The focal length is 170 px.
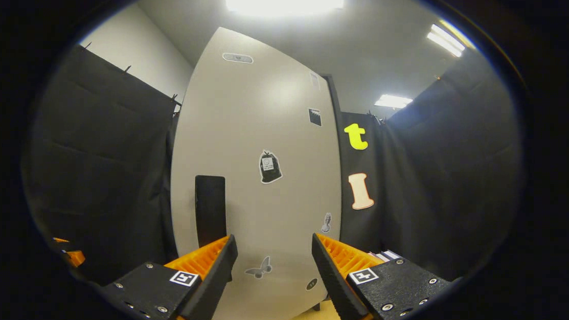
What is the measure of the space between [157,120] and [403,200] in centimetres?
168.4

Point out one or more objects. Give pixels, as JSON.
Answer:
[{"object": "smooth pale cabinet door", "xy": [256, 180]}]

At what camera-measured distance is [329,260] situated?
0.092 metres

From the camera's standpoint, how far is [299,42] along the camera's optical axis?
4.845ft

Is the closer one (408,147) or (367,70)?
(408,147)

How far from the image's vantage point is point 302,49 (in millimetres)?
1612

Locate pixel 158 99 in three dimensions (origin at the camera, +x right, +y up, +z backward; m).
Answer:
(-0.856, 0.481, -0.812)

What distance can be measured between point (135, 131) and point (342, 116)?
60.08 inches

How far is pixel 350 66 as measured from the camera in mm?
1864

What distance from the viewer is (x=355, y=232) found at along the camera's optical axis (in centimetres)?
86.6

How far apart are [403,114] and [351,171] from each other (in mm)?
629

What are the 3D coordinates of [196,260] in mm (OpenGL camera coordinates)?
(-60, -79, -82)

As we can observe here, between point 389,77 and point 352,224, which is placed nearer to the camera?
point 352,224

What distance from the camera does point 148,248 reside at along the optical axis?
523 mm

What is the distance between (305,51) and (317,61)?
251mm

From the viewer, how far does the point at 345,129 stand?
1.248 meters

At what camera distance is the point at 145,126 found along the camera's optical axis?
2.342 feet

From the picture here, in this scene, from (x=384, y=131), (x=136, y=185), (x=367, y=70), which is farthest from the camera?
(x=367, y=70)
